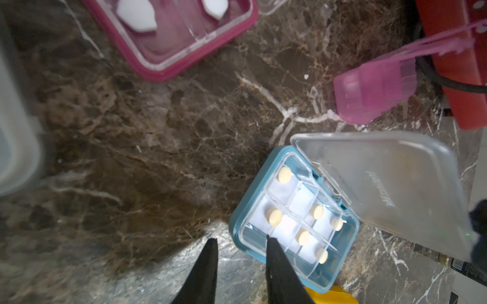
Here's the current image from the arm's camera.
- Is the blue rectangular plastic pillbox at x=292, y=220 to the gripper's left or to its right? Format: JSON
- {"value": "right"}
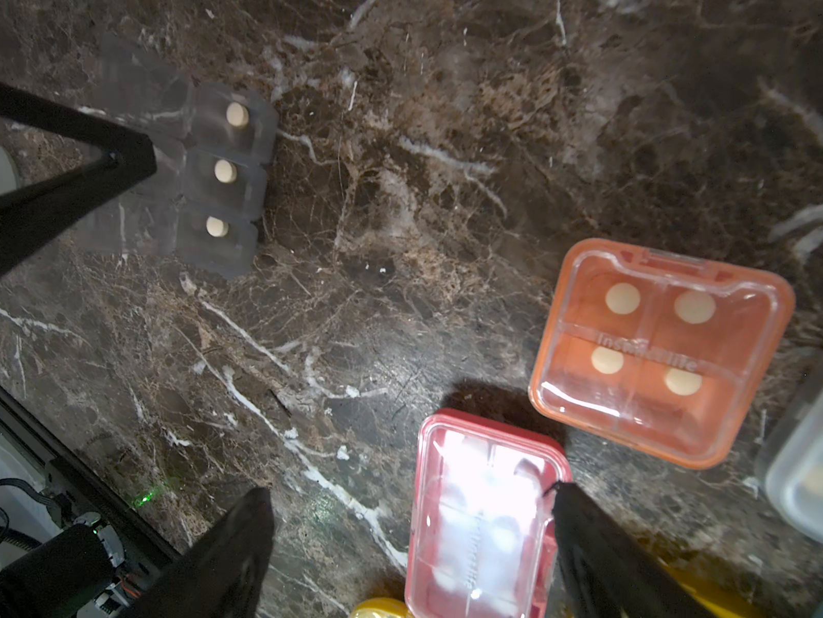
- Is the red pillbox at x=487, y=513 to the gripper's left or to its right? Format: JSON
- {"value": "right"}
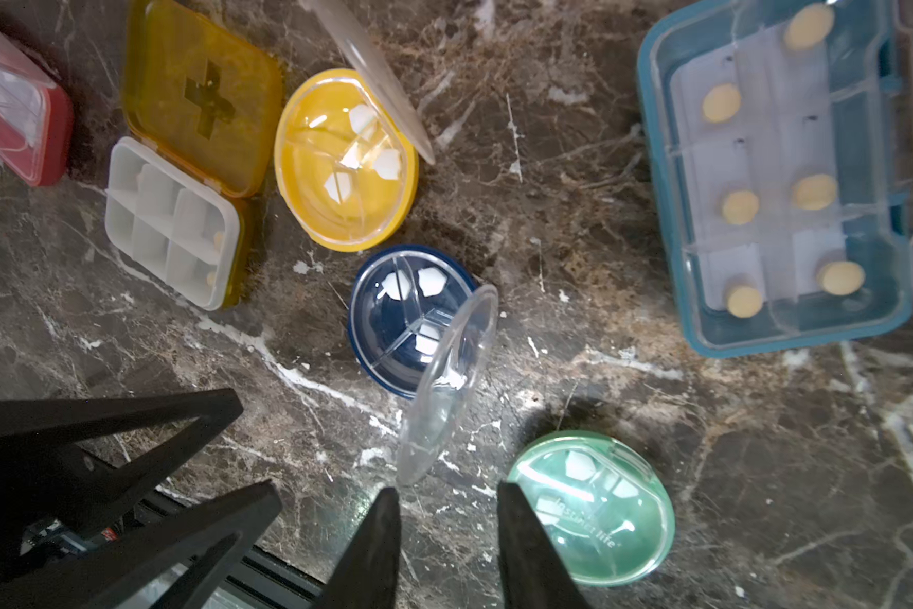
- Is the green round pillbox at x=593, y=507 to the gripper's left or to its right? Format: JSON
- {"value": "right"}
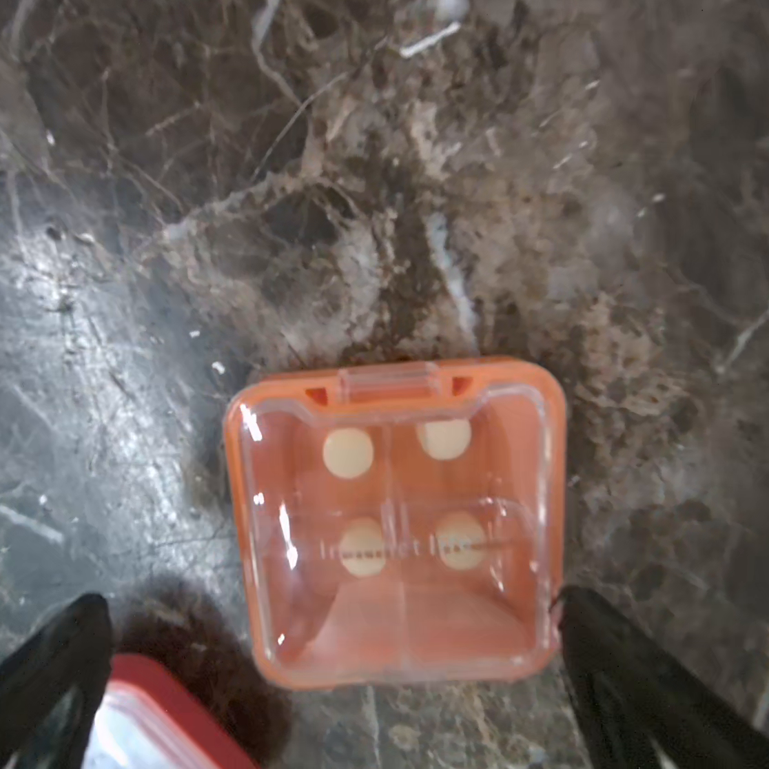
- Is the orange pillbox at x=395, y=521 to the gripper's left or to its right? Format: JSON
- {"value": "right"}
